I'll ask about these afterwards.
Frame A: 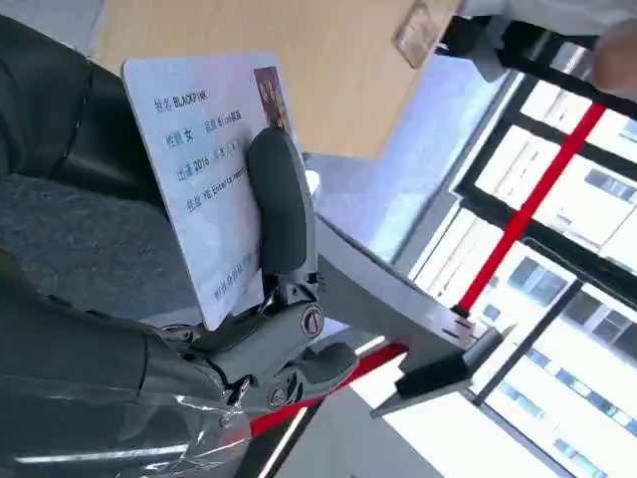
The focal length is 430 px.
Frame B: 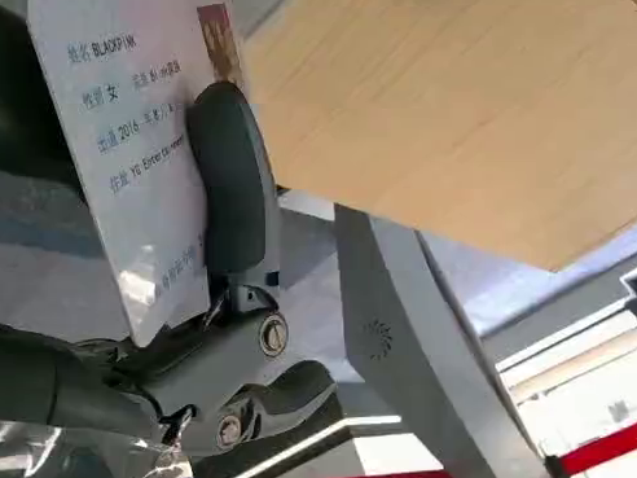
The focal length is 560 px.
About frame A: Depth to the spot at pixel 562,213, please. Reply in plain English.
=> The spot at pixel 562,213 lies at roughly 312 cm from the camera.
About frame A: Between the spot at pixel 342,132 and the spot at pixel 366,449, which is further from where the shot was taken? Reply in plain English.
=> Depth comparison of the spot at pixel 366,449 and the spot at pixel 342,132: the farther is the spot at pixel 366,449.
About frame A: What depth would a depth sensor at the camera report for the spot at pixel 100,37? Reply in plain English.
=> Looking through the camera, the spot at pixel 100,37 is about 27 cm away.
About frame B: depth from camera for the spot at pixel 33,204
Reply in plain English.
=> The depth of the spot at pixel 33,204 is 126 cm.
